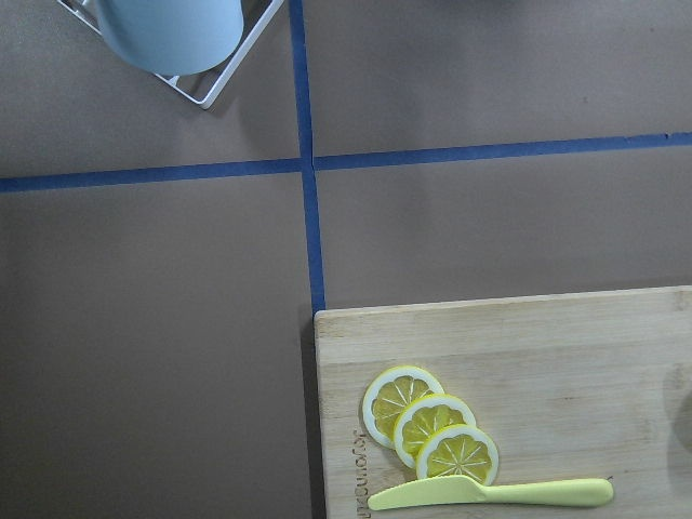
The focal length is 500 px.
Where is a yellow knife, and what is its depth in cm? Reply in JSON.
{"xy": [446, 489], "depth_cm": 34.8}
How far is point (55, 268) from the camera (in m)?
0.354
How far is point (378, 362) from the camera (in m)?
0.351
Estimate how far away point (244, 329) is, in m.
0.361
